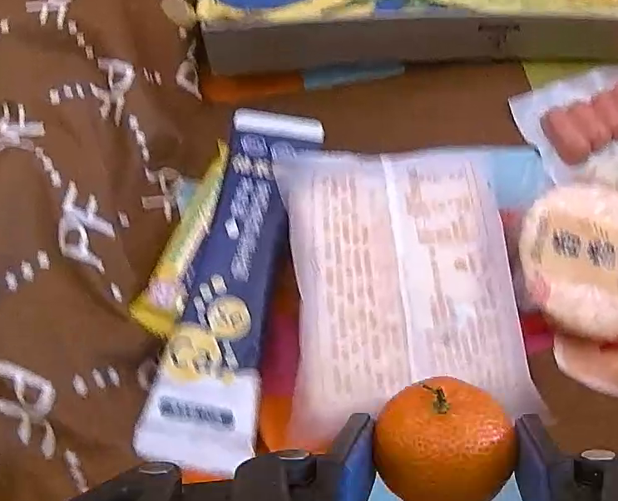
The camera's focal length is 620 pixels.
How far away from the viewer does the spot at pixel 215,130 sit (cm)? 35.7 cm
Ranking the spot at pixel 507,185 and the spot at pixel 431,237 by distance from the camera, which comes out farther? The spot at pixel 507,185
Could you check if the spot at pixel 178,263 is closer to the camera than 20 cm? No
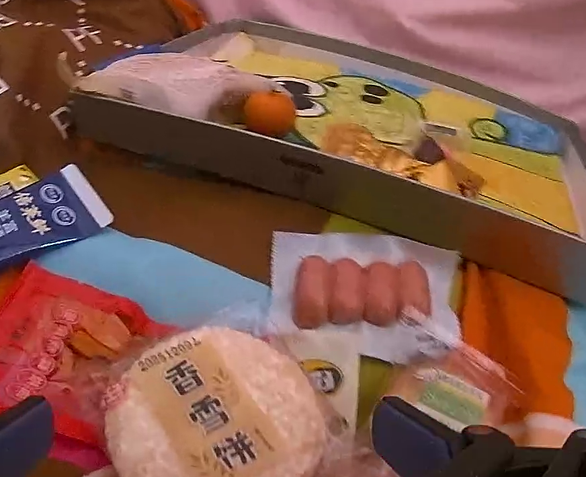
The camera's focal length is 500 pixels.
How far away from the viewer does the spot at pixel 103,145 sit (cm)? 33.0 cm
Ranking the spot at pixel 174,201 and the spot at pixel 127,158 by distance from the camera, which comes out farther? The spot at pixel 127,158
Could you check if the spot at pixel 175,342 is closer to the camera than 30 cm? Yes
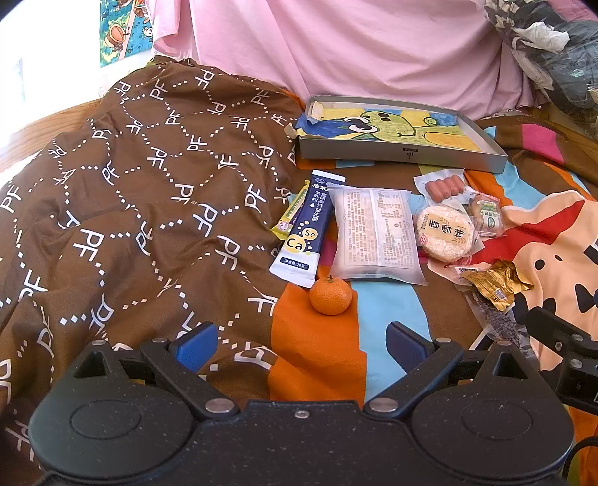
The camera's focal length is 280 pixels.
How far away from the viewer does the spot at pixel 244,42 sit (cm)? 47.7 cm
Ranking the spot at pixel 359,116 and the spot at pixel 253,326 by distance from the camera, which comes out farther? The spot at pixel 359,116
Could you check if the spot at pixel 196,51 is closer to the camera than 26 cm? No
